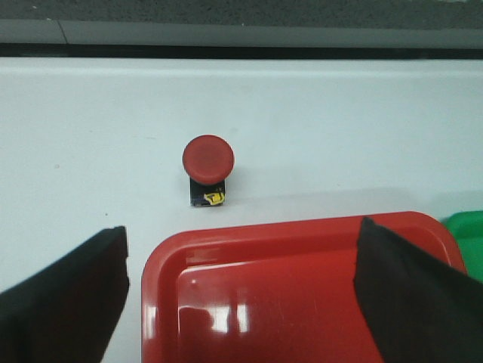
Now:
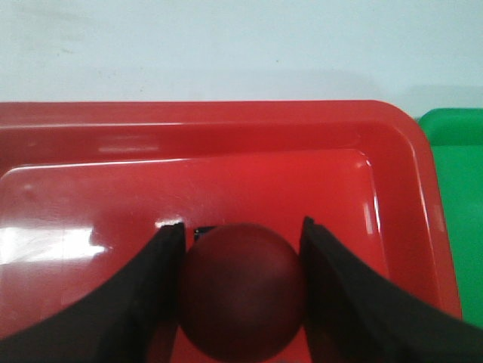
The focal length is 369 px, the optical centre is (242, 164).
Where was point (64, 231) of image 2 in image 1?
[216, 310]
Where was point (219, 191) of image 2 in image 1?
[309, 279]
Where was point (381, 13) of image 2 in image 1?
[407, 144]
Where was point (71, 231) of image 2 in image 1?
[220, 310]
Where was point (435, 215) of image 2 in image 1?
hidden
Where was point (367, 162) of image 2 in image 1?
hidden
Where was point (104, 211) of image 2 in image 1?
[238, 295]
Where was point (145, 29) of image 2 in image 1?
[252, 174]
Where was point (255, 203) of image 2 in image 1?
[334, 287]
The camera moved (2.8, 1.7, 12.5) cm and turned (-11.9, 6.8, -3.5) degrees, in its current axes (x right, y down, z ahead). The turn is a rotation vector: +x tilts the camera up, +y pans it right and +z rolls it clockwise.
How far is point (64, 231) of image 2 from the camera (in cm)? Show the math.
Same point in image 1: (216, 310)
Lens distortion: small
Without the rotation = (216, 310) rotated by (11.9, -6.8, 3.5) degrees = (168, 226)
Parallax in x = 168 - 64 = 104 px
Pixels from centre = 168 - 242 = -74 px
Depth = (focal length * move right - pixels from centre * move ahead) / parallax = (369 * 2.8 - (-74) * 12.5) / 104 = (1033.2 - (-925)) / 104 = 1958.2 / 104 = 18.8 cm
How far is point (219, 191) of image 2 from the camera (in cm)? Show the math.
Same point in image 1: (309, 279)
Lens distortion: small
Without the rotation = (309, 279) rotated by (11.9, -6.8, 3.5) degrees = (258, 200)
Parallax in x = 258 - 219 = 39 px
Pixels from centre = 258 - 242 = 16 px
Depth = (focal length * move right - pixels from centre * move ahead) / parallax = (369 * 2.8 - 16 * 12.5) / 39 = (1033.2 - 200) / 39 = 833.2 / 39 = 21.4 cm
